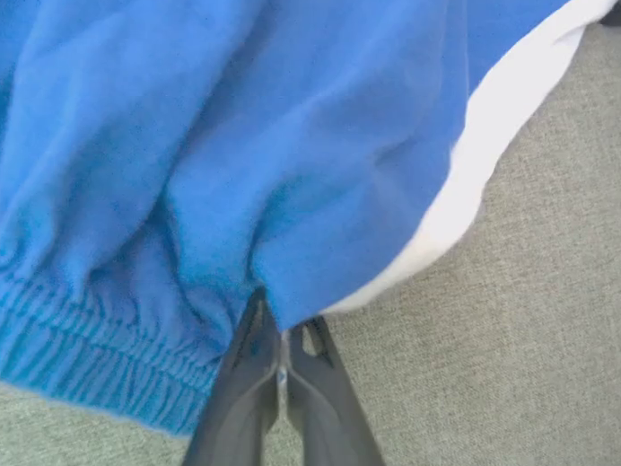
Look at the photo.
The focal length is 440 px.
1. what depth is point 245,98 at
11.8 centimetres
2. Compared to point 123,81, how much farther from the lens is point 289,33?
3.0 centimetres
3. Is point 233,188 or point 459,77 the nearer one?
point 233,188
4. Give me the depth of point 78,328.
9.6 centimetres
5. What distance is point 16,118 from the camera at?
10.0 centimetres
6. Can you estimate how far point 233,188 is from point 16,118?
5.2 centimetres
